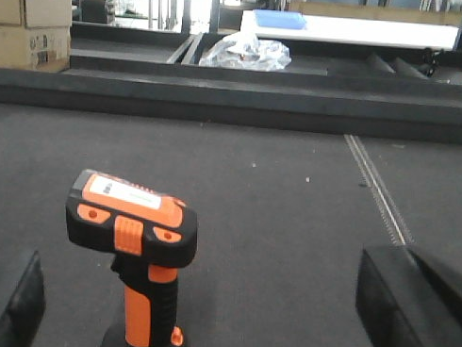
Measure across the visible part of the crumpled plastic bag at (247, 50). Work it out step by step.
True size ≈ 28.6 cm
Opposite edges: (211, 48), (289, 54)
Apparent size = √((289 − 211)² + (54 − 48)²) = 78 px
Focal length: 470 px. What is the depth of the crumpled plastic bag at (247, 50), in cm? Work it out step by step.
Distance from the camera = focal length × true size ÷ apparent size = 470 × 28.6 ÷ 78 = 172.3 cm
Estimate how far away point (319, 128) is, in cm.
95.3
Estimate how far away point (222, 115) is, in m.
0.97
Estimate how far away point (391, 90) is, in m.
1.16
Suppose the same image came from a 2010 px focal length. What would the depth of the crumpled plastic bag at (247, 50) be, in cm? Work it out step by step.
Distance from the camera = focal length × true size ÷ apparent size = 2010 × 28.6 ÷ 78 = 737.0 cm
